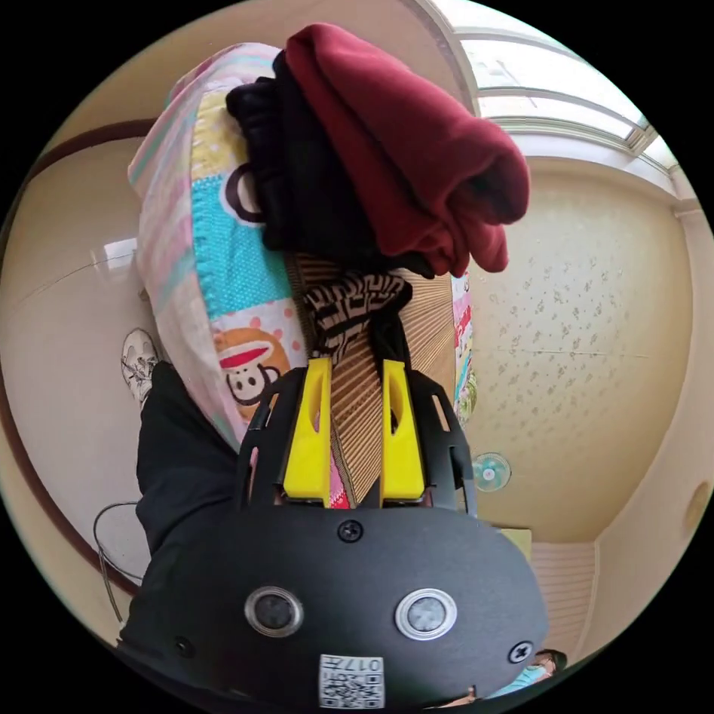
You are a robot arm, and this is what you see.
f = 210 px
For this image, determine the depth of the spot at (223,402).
Roughly 0.200 m
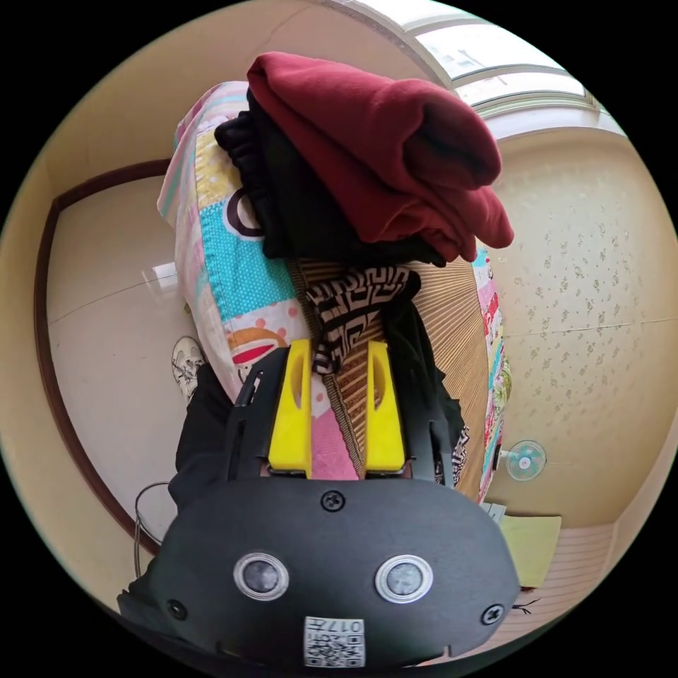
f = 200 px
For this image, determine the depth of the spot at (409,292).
Roughly 0.287 m
